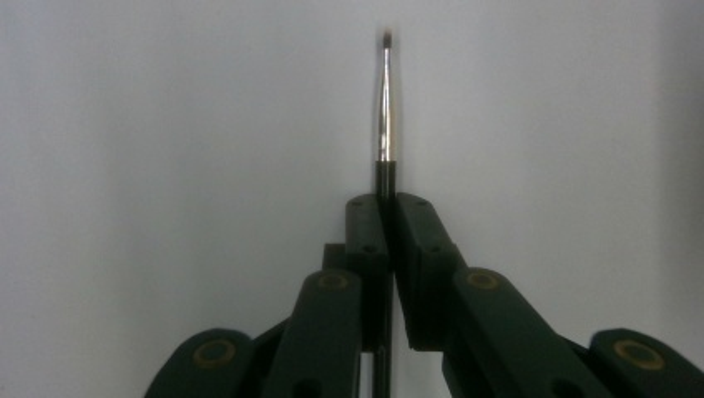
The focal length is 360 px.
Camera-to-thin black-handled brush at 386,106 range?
Approx. 11.0 cm.

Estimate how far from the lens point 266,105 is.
Approx. 10.9 cm.

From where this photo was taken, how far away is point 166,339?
Approx. 12.1 cm.

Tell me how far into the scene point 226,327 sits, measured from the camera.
Approx. 11.9 cm.

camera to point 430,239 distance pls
Approx. 7.8 cm.

